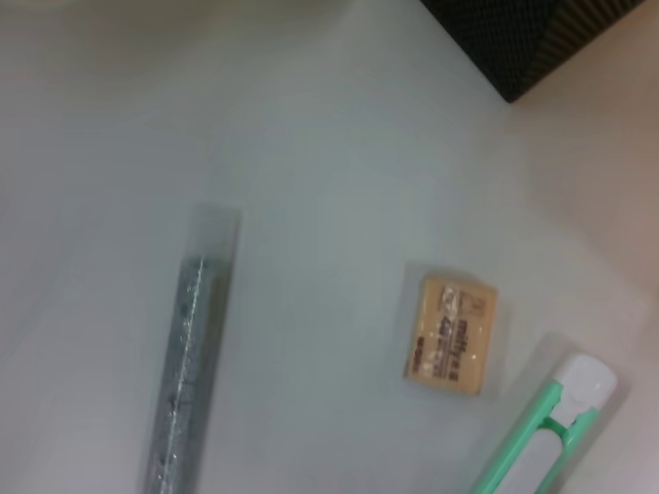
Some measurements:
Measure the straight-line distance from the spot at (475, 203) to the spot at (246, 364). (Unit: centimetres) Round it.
Approx. 9 cm

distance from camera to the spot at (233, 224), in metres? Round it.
Approx. 0.21 m

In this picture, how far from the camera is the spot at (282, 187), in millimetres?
Approx. 211 mm

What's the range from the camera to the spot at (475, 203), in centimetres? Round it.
Approx. 20 cm

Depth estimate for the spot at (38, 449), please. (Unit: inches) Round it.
Approx. 8 in

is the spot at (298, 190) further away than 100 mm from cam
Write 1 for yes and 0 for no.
1

